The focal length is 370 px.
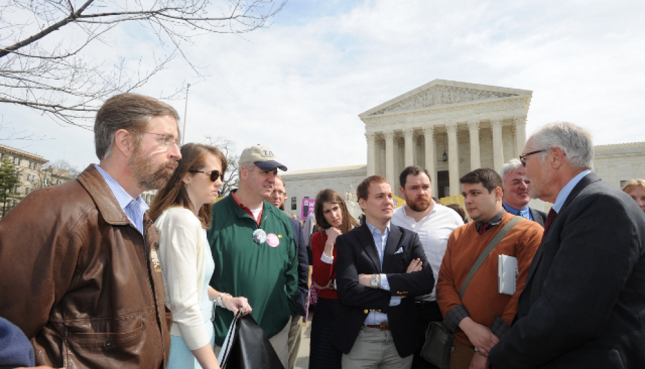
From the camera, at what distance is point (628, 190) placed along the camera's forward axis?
5680 mm

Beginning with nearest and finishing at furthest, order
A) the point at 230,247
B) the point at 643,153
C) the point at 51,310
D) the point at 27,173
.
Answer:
the point at 51,310, the point at 230,247, the point at 643,153, the point at 27,173

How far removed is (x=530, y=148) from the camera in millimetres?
2848

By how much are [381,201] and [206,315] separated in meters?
2.06

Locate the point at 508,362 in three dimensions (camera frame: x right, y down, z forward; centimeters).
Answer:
(120, 114, 238)

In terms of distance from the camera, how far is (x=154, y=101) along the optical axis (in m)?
2.08

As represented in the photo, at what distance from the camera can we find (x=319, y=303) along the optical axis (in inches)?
166

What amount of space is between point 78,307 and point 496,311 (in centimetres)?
317

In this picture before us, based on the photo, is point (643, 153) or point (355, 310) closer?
point (355, 310)

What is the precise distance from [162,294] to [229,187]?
34403 mm

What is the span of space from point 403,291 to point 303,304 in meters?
1.14

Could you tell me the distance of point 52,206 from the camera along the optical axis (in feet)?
5.03

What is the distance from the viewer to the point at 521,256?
11.1 ft

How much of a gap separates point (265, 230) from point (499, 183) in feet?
8.16

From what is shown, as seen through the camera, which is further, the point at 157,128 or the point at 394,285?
the point at 394,285

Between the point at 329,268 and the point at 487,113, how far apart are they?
140 ft

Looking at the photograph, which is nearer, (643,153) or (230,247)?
(230,247)

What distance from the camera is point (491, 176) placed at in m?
3.89

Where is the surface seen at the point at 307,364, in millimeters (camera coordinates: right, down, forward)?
(-244, 2873, 5922)

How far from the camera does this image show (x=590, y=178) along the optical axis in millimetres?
2492

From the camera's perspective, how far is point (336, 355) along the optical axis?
373 cm

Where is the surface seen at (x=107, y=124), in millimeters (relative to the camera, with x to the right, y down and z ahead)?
(-1143, -316, 1963)

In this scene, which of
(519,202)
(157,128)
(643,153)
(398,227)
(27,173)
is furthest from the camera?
(27,173)
